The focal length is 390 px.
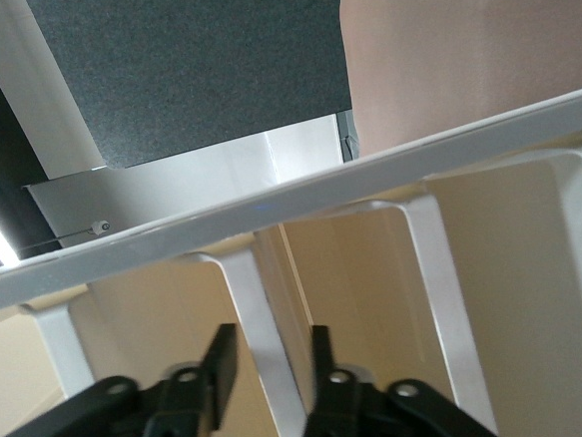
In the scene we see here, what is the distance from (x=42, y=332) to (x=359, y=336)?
0.14 m

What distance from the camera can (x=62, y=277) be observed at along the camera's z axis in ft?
0.42

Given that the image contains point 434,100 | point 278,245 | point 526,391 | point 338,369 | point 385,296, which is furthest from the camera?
point 434,100

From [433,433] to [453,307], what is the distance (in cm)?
5.2

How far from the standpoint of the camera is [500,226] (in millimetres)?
181

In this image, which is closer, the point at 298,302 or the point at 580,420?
the point at 298,302

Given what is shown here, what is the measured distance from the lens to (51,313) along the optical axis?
0.434 ft

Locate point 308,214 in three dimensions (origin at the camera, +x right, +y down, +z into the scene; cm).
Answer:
(0.6, -0.2, 12.7)

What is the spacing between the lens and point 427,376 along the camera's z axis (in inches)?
6.70

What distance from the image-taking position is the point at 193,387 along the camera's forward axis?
11.3 centimetres

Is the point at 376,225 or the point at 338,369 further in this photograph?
the point at 376,225

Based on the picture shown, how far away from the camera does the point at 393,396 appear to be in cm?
10.9

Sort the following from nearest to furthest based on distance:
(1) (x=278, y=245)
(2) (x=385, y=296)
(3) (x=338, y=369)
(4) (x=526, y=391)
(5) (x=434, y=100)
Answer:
1. (3) (x=338, y=369)
2. (1) (x=278, y=245)
3. (2) (x=385, y=296)
4. (4) (x=526, y=391)
5. (5) (x=434, y=100)

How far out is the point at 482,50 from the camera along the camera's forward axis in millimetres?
230

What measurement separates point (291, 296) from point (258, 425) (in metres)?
0.08

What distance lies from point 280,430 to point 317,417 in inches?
2.14

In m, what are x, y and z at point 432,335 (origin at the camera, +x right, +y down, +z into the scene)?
(0.054, 0.045, 0.148)

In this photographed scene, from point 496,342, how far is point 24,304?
0.21 metres

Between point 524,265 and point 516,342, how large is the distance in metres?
0.04

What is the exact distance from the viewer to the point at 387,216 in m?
0.15

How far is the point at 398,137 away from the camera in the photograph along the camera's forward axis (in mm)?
414

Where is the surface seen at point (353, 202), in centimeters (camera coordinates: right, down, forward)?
(2.1, -0.6, 13.0)

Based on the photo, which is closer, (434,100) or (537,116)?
(537,116)
